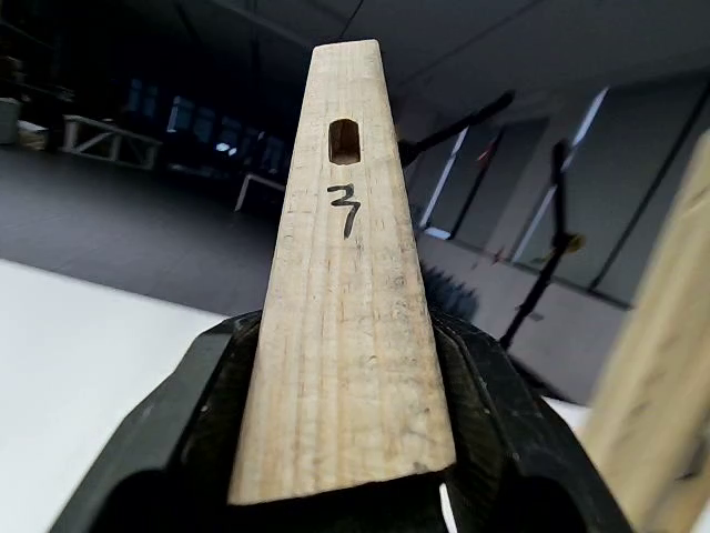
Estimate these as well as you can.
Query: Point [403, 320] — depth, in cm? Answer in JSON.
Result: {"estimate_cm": 7.5}
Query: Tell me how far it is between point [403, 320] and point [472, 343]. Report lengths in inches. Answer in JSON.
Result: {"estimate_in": 0.6}
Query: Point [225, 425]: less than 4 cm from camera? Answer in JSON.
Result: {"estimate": false}
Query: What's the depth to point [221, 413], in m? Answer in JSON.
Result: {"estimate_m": 0.063}
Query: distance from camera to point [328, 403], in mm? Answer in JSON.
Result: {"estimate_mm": 66}
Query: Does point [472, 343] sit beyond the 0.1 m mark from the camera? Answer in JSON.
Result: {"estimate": false}
